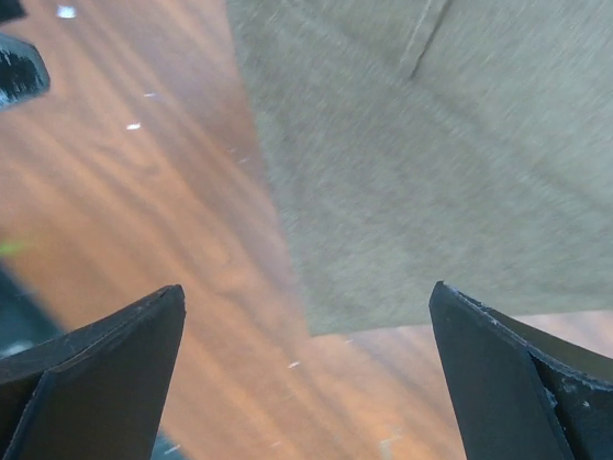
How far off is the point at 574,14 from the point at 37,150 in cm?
36.8

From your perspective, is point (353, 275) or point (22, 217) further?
point (22, 217)

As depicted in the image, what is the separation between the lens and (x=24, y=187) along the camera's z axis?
356mm

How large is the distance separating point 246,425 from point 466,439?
10.55 inches

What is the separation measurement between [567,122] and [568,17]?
0.05 meters

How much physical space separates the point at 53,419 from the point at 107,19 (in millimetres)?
291

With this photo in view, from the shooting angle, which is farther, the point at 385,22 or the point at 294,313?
the point at 294,313

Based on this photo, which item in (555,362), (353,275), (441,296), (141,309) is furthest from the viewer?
(353,275)

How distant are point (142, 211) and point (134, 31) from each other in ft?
0.40

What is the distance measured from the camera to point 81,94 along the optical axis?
1.026ft

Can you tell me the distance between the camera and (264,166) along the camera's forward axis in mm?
280

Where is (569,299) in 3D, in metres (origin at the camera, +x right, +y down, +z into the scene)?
(0.148, 0.039, 0.238)

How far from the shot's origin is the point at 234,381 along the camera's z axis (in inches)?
13.25

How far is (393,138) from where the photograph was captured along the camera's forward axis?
246mm

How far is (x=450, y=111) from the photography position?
0.23m

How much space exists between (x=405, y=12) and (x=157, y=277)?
25.0 cm

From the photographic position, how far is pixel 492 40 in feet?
0.72

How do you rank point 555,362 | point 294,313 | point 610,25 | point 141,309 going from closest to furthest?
point 555,362
point 141,309
point 610,25
point 294,313

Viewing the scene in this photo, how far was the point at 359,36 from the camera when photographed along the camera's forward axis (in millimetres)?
238

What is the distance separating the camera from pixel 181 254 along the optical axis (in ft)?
1.05

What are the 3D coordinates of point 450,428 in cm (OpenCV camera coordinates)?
(9.7, 13.4, 28.5)

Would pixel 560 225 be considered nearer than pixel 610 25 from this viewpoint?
No

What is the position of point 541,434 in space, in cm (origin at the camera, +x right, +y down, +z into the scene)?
(4.3, 3.8, 7.7)
